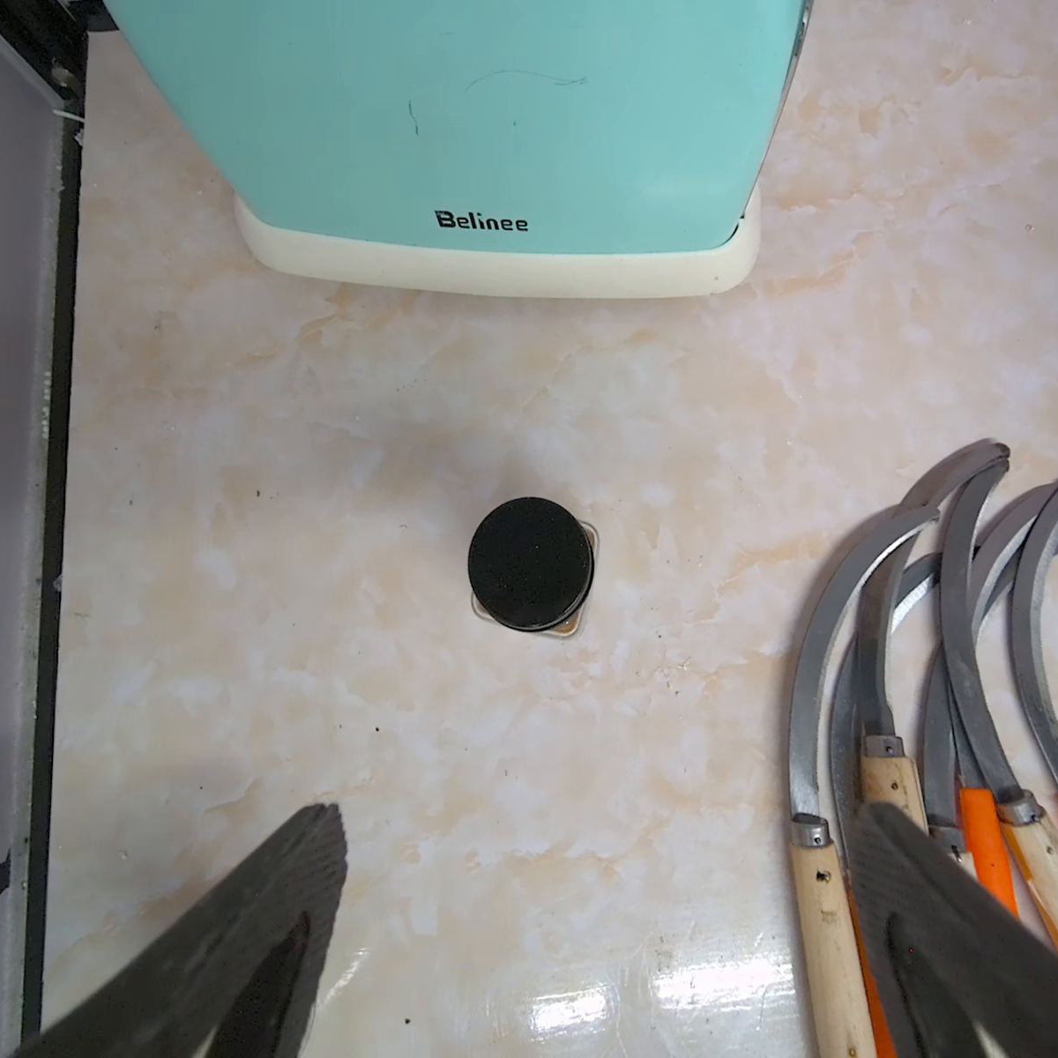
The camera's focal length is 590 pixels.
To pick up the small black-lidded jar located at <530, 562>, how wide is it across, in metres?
About 0.043 m.

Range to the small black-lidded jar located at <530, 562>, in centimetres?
About 19.8 cm.

